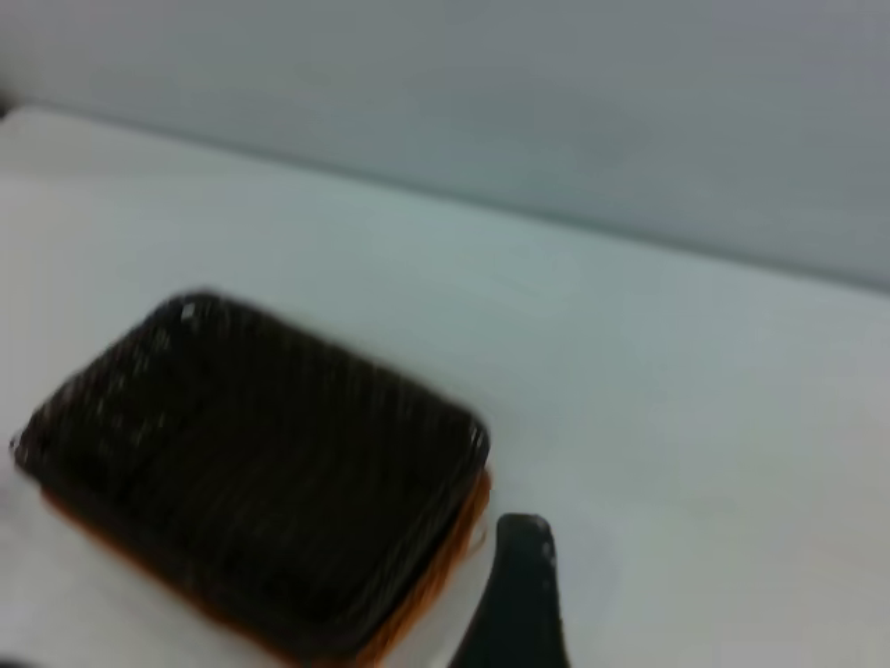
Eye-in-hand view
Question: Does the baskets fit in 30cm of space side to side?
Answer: yes

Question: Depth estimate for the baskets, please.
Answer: 69cm

